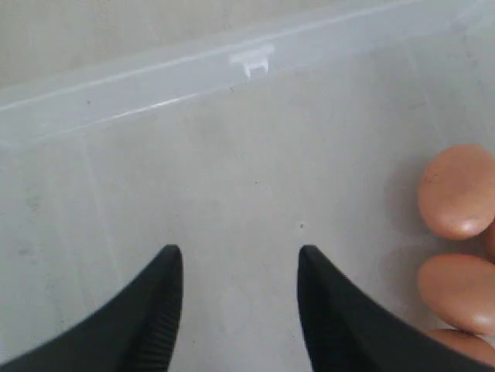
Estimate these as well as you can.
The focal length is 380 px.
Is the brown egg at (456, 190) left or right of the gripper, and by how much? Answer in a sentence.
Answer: Taken left-right from the claw, the brown egg at (456, 190) is located 11.5 cm to the right.
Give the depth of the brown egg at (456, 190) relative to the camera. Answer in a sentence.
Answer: The estimated depth of the brown egg at (456, 190) from the camera is 20.8 cm.
